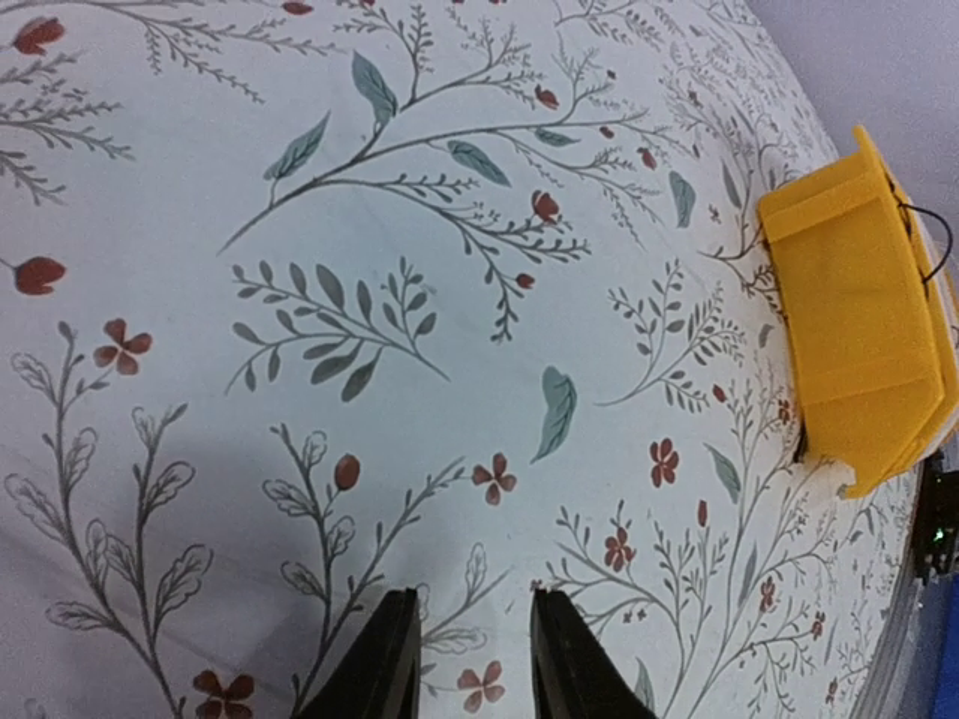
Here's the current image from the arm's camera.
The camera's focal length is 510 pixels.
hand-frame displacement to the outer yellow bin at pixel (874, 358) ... right by 18.4 cm, up by 0.4 cm, forward by 10.6 cm
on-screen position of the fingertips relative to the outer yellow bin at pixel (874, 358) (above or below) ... below
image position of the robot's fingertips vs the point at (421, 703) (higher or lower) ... higher
